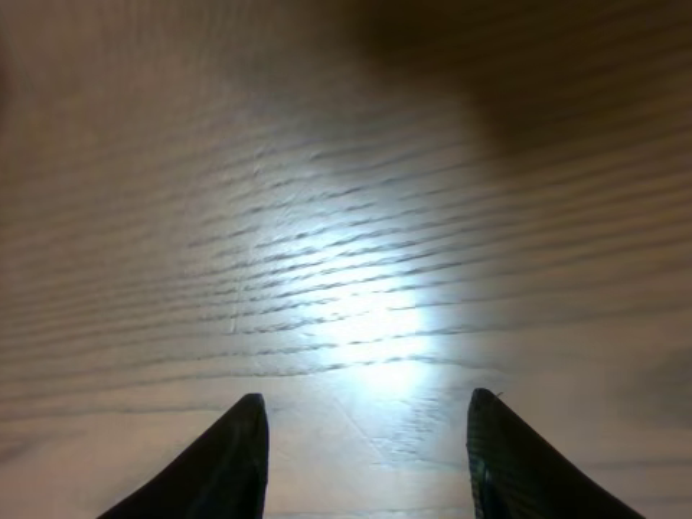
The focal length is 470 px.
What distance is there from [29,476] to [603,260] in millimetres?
250

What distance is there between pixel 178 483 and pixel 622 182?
0.429 ft

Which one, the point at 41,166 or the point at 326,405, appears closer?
the point at 41,166

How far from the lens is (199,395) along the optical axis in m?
0.180

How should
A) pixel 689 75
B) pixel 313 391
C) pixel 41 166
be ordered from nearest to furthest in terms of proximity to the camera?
pixel 689 75 → pixel 41 166 → pixel 313 391

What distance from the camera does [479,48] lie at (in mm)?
118

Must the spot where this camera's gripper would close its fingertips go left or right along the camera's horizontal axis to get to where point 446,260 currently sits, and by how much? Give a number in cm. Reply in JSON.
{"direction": "right", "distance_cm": 2.8}

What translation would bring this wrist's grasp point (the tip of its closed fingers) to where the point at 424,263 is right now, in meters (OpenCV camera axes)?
(0.021, -0.033, 0.051)

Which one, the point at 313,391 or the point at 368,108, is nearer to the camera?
the point at 368,108

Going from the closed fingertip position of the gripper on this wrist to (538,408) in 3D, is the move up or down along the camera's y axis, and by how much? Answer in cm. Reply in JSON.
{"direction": "down", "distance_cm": 2.0}

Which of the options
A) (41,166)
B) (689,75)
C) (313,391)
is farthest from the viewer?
(313,391)

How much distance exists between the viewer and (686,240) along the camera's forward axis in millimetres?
134

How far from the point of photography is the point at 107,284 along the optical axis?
0.162 meters

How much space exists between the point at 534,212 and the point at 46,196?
150 millimetres

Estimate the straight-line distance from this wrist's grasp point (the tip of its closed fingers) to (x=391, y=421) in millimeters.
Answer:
87

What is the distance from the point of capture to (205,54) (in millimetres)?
126

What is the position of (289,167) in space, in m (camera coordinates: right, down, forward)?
(-0.016, -0.027, 0.137)

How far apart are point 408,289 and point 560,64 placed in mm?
77

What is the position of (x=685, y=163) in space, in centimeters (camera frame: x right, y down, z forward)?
(9.4, -2.6, 12.4)

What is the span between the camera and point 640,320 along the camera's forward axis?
14.7 centimetres

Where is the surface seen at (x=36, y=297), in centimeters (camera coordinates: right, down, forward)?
(-10.9, 1.3, 16.8)

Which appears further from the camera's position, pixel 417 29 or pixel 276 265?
pixel 276 265

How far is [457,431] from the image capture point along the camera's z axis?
6.89 inches

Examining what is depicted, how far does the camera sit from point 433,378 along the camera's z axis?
165 millimetres

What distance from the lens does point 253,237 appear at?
148 mm

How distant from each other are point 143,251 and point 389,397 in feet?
0.325

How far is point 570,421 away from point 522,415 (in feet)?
0.058
